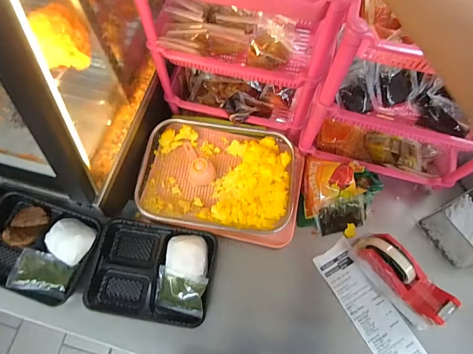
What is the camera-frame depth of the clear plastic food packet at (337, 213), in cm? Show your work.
Opposite edges: (315, 221), (365, 208)
True span across the view ≈ 9.7 cm
Apparent span = √((365 − 315)² + (221 − 208)²) = 52 px
Focal length ≈ 320 px
Depth = focal length × true span ÷ apparent span = 320 × 9.7 ÷ 52 = 59.7 cm
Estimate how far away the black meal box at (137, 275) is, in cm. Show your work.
Opposite edges: (92, 261), (211, 283)
True span across the view ≈ 21.4 cm
Apparent span = √((211 − 92)² + (283 − 261)²) = 121 px
Depth = focal length × true span ÷ apparent span = 320 × 21.4 ÷ 121 = 56.6 cm
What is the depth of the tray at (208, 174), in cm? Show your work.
Opposite edges: (142, 160), (298, 197)
True span across the view ≈ 32.0 cm
Apparent span = √((298 − 142)² + (197 − 160)²) = 160 px
Depth = focal length × true span ÷ apparent span = 320 × 32.0 ÷ 160 = 64.0 cm
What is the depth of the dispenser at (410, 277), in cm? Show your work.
Opposite edges: (355, 237), (445, 324)
True span across the view ≈ 20.7 cm
Apparent span = √((445 − 355)² + (324 − 237)²) = 125 px
Depth = focal length × true span ÷ apparent span = 320 × 20.7 ÷ 125 = 53.0 cm
